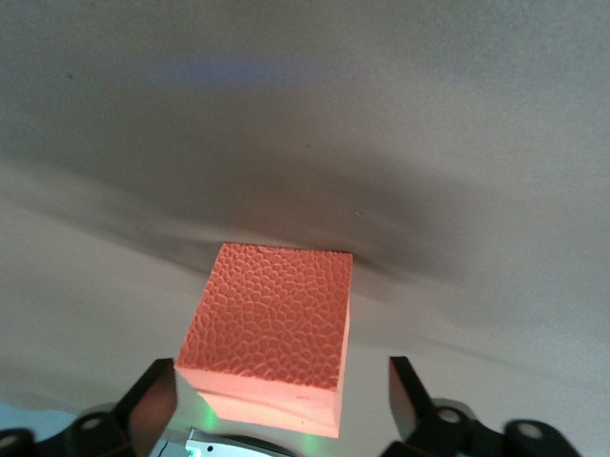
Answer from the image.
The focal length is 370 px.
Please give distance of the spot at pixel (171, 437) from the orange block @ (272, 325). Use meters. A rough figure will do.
0.57 m.
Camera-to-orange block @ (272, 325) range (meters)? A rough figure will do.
0.14 m.
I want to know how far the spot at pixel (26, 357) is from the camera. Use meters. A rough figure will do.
0.39 m.
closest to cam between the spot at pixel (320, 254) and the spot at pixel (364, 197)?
The spot at pixel (364, 197).
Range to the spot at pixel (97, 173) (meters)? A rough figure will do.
0.15 m.
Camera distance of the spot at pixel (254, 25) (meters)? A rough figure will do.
0.09 m.
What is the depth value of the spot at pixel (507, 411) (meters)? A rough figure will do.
0.24 m.
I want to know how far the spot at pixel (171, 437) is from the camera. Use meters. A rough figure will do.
0.58 m.
